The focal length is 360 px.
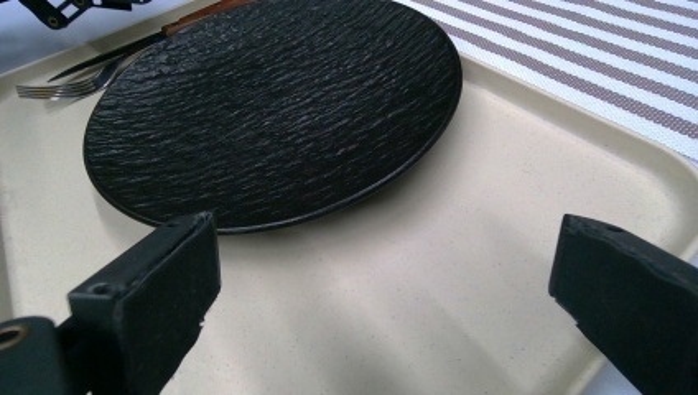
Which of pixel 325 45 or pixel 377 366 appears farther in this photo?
pixel 325 45

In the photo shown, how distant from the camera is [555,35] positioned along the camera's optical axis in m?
0.238

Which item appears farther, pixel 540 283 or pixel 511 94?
pixel 511 94

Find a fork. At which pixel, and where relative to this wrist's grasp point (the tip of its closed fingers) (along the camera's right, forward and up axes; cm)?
(56, 88), offset (-22.6, 15.2, 8.8)

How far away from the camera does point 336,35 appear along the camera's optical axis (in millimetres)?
237

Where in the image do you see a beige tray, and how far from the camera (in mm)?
(534, 140), 179 mm

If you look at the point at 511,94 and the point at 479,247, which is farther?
the point at 511,94

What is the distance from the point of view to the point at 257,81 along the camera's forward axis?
0.223m

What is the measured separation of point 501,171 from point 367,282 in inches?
3.29

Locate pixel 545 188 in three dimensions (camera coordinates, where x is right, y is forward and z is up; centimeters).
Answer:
(8.9, 16.2, 0.4)

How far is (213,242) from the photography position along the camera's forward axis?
0.083 m

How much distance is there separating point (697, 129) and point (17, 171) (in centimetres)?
37.6

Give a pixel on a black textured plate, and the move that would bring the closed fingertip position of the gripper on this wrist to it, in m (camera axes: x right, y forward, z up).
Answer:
(272,106), offset (-0.053, 0.094, 0.059)

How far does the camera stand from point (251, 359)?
13.4 centimetres

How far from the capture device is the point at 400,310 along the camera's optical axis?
0.450 feet

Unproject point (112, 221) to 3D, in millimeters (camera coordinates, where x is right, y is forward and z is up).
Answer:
(-122, 183, -12)

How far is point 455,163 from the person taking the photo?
0.177 m

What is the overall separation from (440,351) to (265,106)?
0.157 metres

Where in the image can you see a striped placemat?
[608, 66]

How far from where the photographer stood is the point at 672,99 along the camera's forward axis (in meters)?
0.190

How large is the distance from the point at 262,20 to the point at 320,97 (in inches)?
3.87
